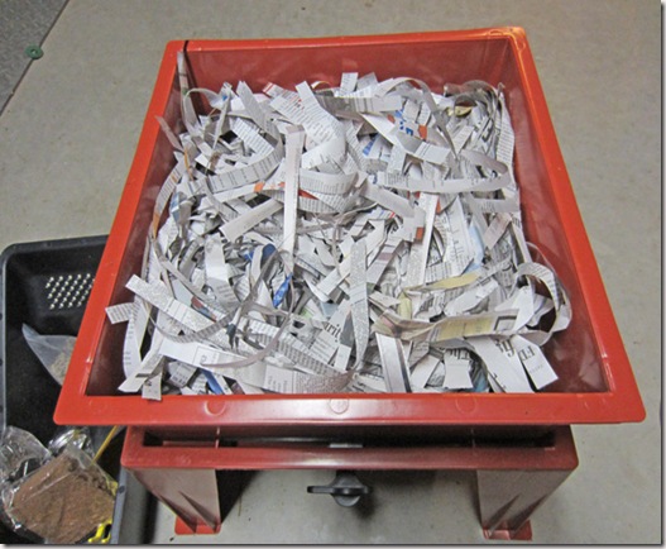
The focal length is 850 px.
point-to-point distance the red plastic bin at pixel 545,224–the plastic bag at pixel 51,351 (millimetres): 502
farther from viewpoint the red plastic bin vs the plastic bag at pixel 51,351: plastic bag
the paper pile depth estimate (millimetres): 750
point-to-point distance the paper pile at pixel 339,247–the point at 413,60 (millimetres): 222
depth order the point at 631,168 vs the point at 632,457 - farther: point at 631,168
